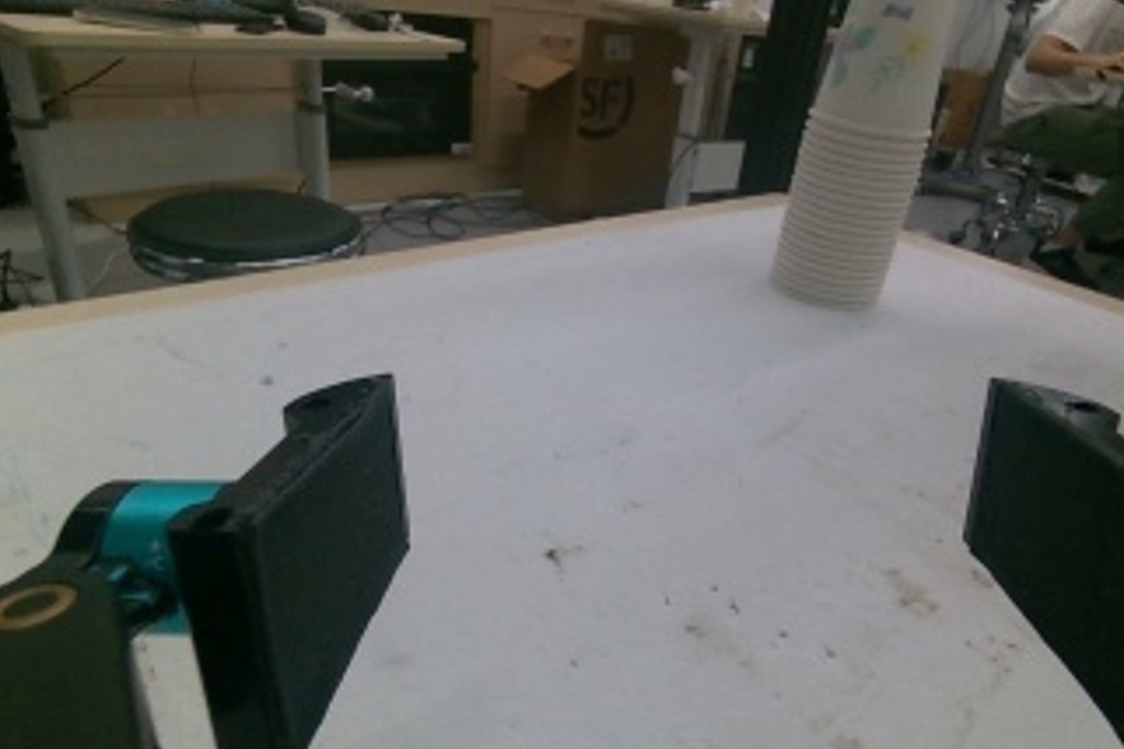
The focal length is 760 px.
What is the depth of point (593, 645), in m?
0.212
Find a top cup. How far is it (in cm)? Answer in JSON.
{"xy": [880, 85], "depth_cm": 41.4}
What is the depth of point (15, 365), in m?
0.299
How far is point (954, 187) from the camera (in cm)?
351.1
